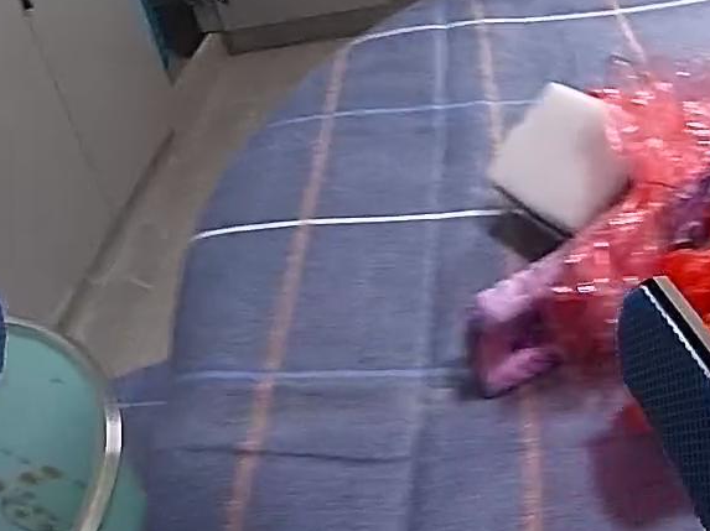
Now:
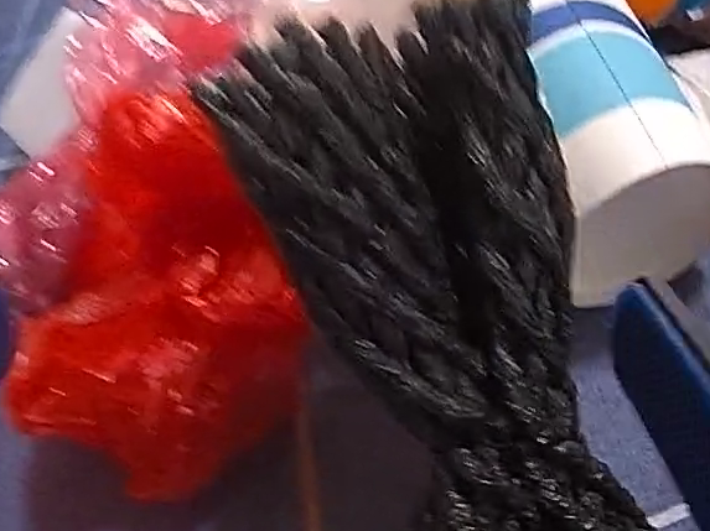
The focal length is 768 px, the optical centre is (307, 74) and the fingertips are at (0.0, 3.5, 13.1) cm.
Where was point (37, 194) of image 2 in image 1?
[629, 235]
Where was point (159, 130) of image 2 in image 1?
out of view
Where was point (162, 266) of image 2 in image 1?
out of view
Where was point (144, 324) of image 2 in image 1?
out of view
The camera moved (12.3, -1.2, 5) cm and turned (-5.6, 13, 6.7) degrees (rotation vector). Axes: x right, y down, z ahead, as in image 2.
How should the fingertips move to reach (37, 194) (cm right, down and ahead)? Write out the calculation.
Same point in image 1: (629, 235)
Lens distortion: too large to triangulate
Depth ≈ 19.1 cm
Right of the camera ≈ -7.1 cm
Down from the camera ≈ 3.2 cm
From the fingertips = (right, down, depth) - fingertips = (-7.1, 3.2, 19.1) - (0.0, 3.5, 13.1) = (-7.1, -0.3, 6.0) cm
Is that point where the fingertips would close? no
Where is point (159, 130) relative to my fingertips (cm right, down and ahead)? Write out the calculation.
Same point in image 1: out of view, so can't triangulate
Depth ≈ 15.3 cm
Right of the camera = (x - centre x) * depth / focal length = (159 - 307) * 15.3 / 768 = -2.9 cm
Down from the camera = (y - centre y) * depth / focal length = (130 - 74) * 15.3 / 768 = 1.1 cm
From the fingertips = (right, down, depth) - fingertips = (-2.9, 1.1, 15.3) - (0.0, 3.5, 13.1) = (-2.9, -2.4, 2.2) cm
Is that point where the fingertips would close? no
